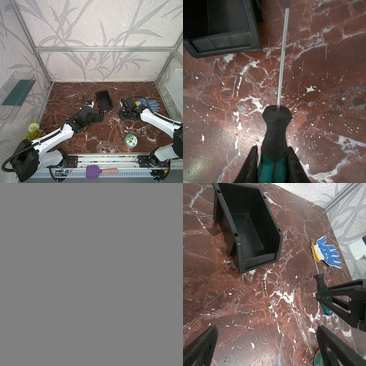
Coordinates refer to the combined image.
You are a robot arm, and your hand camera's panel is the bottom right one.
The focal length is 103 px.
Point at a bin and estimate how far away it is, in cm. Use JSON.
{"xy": [263, 219], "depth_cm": 27.6}
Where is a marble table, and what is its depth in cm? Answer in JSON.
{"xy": [184, 278], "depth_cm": 19.6}
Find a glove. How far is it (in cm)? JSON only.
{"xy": [326, 252], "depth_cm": 48.4}
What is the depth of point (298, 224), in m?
0.446
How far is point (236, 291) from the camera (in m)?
0.236
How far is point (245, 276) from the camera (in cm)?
25.7
